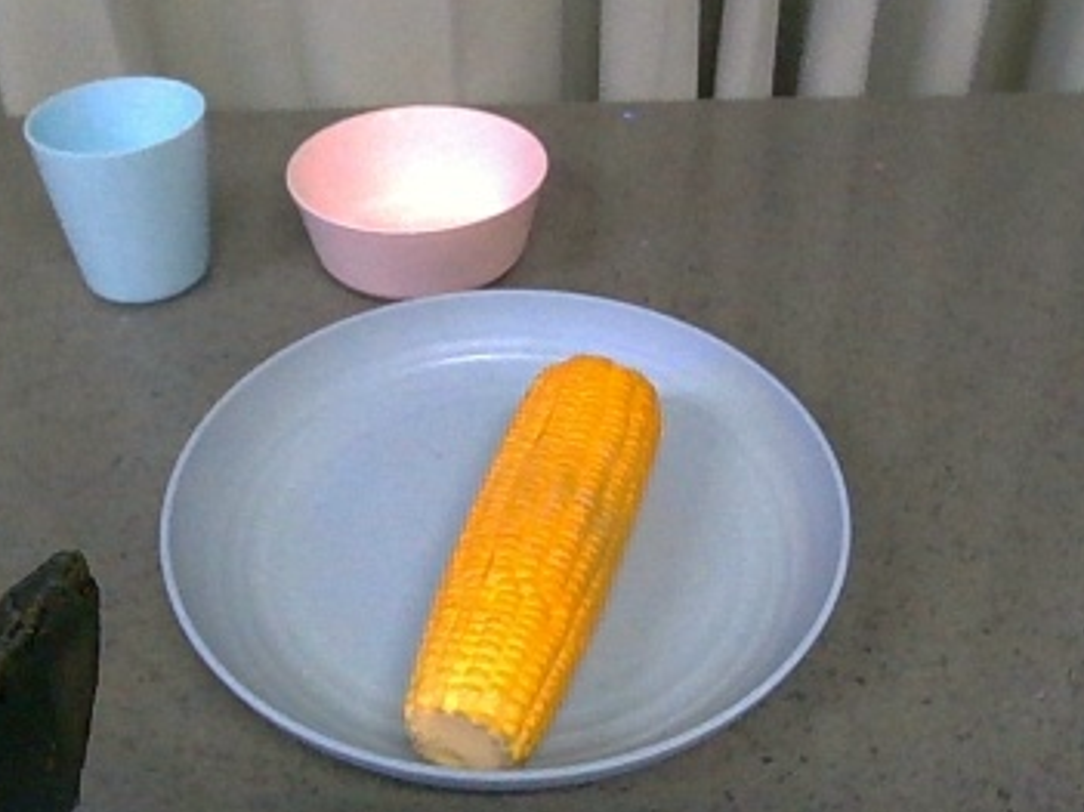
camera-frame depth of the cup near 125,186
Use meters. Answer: 0.505 meters.
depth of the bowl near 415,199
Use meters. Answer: 0.599 meters.
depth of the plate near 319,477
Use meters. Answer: 0.440 meters.
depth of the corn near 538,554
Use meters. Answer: 0.354 meters.
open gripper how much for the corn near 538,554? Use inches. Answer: 1.8 inches.
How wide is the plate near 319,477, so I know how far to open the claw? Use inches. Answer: 8.5 inches.
